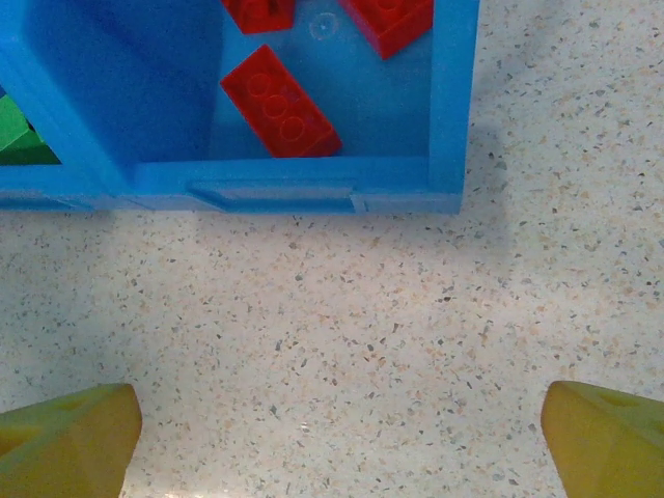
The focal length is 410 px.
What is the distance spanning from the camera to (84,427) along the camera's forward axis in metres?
0.075

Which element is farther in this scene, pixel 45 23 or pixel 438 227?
pixel 438 227

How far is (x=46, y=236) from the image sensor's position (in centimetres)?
26.0

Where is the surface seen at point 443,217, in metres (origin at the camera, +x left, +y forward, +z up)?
(-0.054, 0.198, 0.017)

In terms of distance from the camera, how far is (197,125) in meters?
0.221

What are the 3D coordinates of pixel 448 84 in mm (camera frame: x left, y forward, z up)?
(-33, 115, 48)

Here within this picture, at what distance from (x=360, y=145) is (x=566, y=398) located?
0.157m

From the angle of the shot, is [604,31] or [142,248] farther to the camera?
[142,248]

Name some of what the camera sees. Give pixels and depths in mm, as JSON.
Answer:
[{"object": "red six-stud brick", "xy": [280, 104], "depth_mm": 201}]

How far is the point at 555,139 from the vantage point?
190 mm

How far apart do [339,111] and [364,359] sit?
129mm

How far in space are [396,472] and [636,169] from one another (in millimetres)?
174

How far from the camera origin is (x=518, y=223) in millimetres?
188

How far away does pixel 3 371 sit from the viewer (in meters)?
0.252

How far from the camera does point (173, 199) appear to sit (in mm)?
184

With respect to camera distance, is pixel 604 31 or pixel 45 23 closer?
pixel 45 23

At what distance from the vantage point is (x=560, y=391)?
0.285ft

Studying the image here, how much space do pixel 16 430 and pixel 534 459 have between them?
18.4cm
